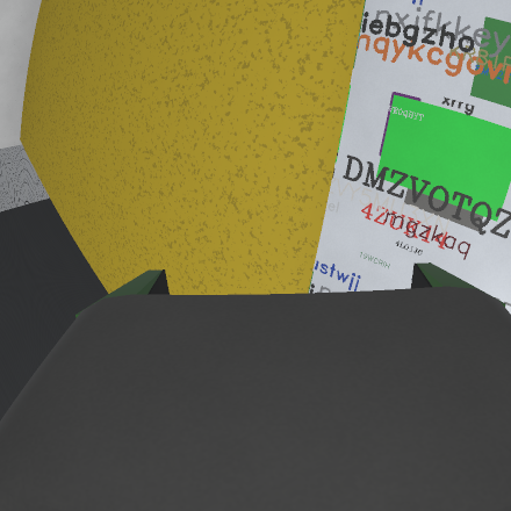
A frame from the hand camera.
need to line the fingers up with the spot at pixel column 221, row 287, which way, left or right? -> Left.
how far from the spot at pixel column 67, row 151 are the gripper tips right now -> About 14.0 inches.
Should the gripper go up or down in the onboard camera view so it's aimed squarely at the spot at pixel column 221, row 287? -> Down.
